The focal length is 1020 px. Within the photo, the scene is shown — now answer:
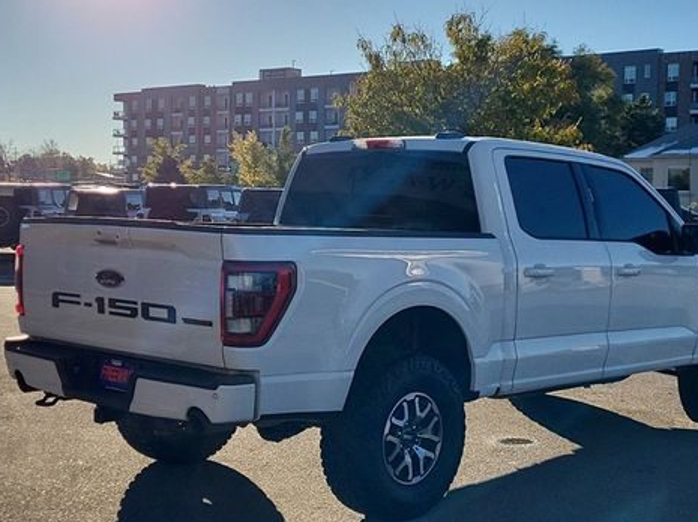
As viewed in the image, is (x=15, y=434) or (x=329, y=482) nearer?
(x=329, y=482)

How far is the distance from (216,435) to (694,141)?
47.1 metres

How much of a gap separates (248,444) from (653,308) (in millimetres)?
2986

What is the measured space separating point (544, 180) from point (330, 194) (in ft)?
4.79

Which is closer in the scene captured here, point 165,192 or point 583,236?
point 583,236

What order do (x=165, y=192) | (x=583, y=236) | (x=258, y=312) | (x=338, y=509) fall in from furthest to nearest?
(x=165, y=192) > (x=583, y=236) > (x=338, y=509) > (x=258, y=312)

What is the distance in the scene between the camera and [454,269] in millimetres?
5571

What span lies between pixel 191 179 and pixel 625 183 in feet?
158

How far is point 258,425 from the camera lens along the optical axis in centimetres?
500

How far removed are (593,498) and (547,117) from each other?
15.3 m

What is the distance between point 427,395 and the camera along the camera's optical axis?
215 inches

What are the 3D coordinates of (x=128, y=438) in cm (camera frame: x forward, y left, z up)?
(638, 137, -111)

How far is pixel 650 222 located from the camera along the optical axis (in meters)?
7.18

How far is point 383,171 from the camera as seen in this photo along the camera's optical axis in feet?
22.0

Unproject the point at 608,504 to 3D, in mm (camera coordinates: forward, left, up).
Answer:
(5730, -1482, -1392)

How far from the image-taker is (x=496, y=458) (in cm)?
675

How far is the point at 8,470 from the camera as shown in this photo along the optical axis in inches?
246

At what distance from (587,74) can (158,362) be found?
55.4 meters

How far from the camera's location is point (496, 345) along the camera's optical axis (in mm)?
5892

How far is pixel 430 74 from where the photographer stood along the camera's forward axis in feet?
67.4

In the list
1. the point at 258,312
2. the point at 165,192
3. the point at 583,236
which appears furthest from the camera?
the point at 165,192

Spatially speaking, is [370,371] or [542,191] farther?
[542,191]

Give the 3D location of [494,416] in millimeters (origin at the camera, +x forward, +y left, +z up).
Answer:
(8101, -1167, -1245)
